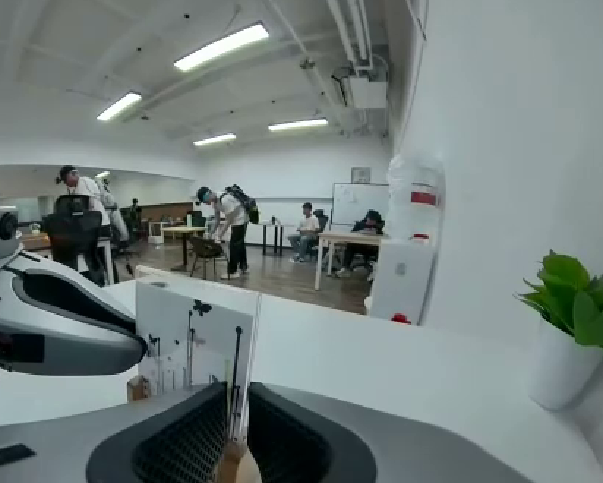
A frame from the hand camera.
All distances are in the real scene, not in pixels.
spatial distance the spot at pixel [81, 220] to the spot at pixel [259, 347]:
1.9 meters
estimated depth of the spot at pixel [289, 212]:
5.1 meters
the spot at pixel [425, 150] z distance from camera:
1.5 meters
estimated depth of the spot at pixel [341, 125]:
4.4 meters
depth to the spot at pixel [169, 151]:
4.6 meters
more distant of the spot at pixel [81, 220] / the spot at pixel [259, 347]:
The spot at pixel [81, 220]
